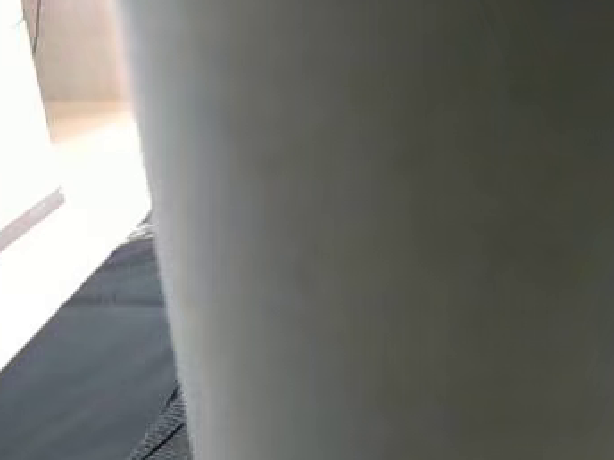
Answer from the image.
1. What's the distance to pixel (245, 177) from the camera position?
1.8 in.
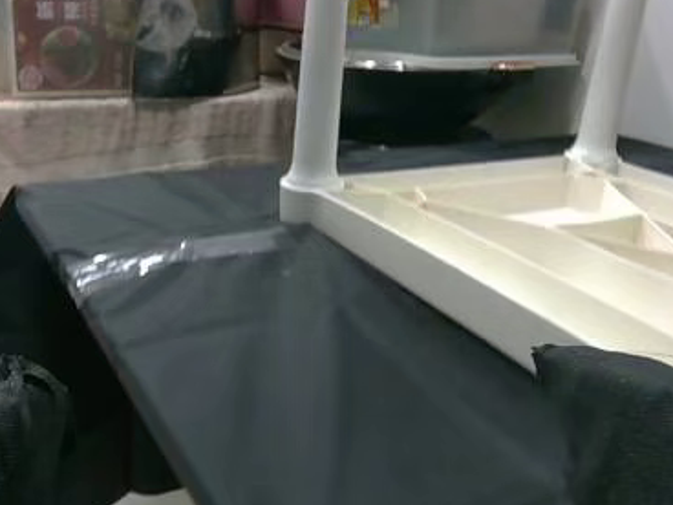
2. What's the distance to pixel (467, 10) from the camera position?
40.7 in.
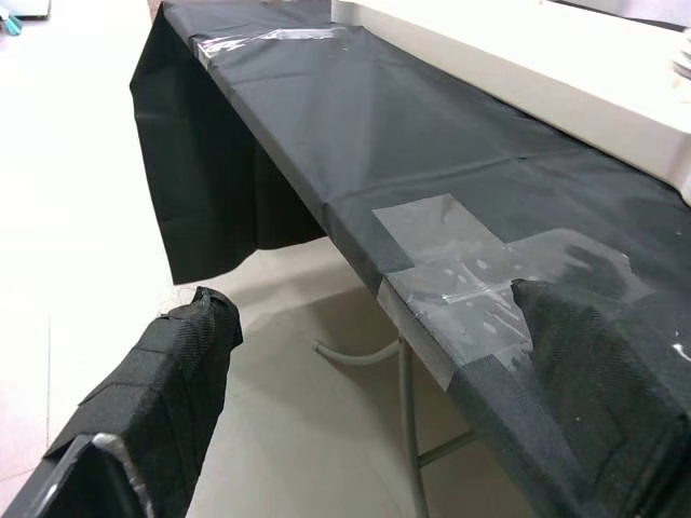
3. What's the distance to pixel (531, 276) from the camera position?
8.6 in.
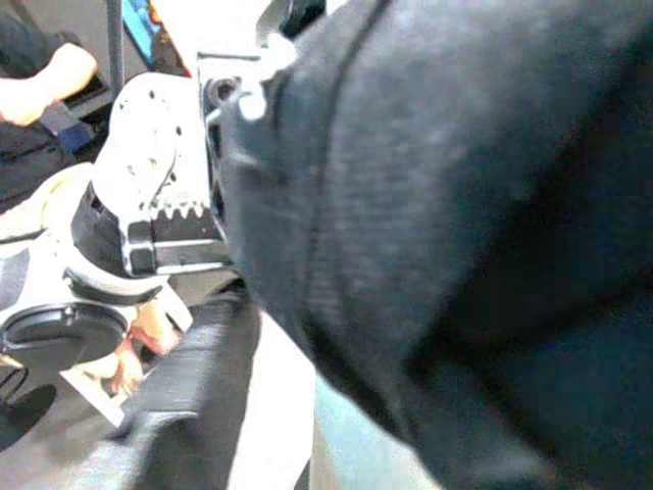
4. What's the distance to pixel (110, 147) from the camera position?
6.3 in.
